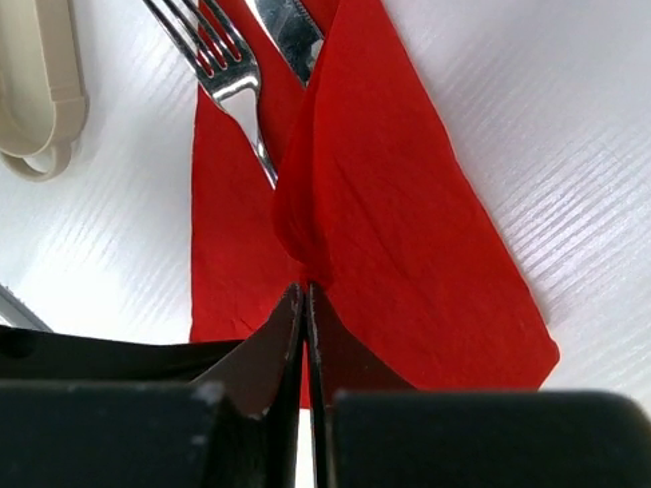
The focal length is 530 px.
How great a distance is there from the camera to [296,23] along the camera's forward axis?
19.6 cm

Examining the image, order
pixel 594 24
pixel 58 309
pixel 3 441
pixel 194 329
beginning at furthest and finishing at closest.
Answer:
1. pixel 58 309
2. pixel 194 329
3. pixel 594 24
4. pixel 3 441

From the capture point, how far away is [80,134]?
24.1 cm

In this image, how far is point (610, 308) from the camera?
20.8 centimetres

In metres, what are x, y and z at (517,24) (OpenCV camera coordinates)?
(0.066, -0.076, 0.179)

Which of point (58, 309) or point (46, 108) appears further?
point (58, 309)

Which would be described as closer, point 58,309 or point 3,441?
point 3,441

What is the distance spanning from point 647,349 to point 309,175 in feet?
0.498

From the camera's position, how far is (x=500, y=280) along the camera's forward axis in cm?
21.6

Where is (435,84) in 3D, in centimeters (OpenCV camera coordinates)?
(4.1, -5.9, 19.4)

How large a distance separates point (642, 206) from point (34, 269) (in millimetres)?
290

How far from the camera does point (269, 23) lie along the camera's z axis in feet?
0.652

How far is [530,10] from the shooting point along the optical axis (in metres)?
0.177

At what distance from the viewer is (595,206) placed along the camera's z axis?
0.640 ft

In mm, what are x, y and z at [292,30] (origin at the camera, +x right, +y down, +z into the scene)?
(-13, -82, 198)

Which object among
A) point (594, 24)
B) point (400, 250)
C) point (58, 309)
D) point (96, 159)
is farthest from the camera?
point (58, 309)

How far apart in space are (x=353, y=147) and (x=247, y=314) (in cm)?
9.7

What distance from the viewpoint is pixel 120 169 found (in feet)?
0.795

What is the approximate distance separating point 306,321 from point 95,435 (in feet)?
0.276

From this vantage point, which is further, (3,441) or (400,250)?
(400,250)

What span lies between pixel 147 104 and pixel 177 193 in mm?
41

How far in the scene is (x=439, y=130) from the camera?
0.198 m

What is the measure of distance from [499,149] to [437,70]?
0.037m
